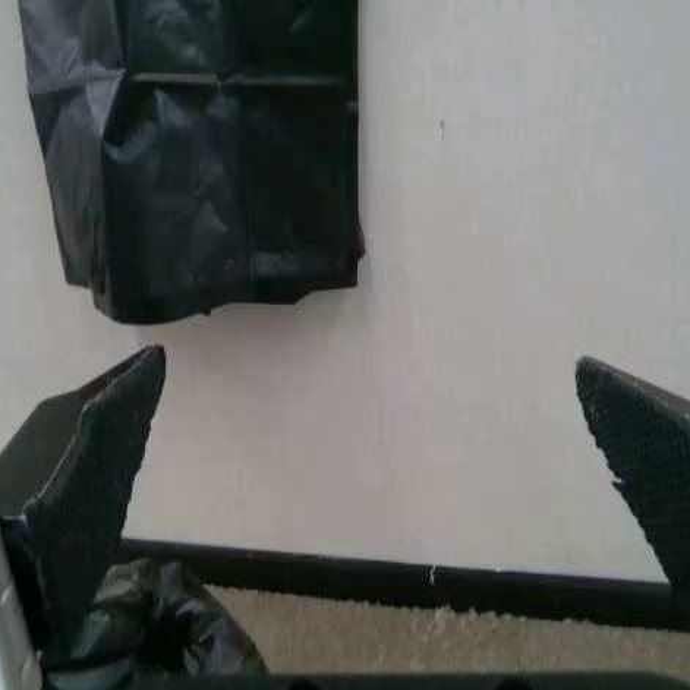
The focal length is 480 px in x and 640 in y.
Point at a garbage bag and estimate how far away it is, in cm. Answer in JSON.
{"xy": [197, 120], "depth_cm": 36.9}
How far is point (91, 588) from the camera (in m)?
0.09
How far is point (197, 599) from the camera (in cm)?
32.1
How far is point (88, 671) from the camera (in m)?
0.31
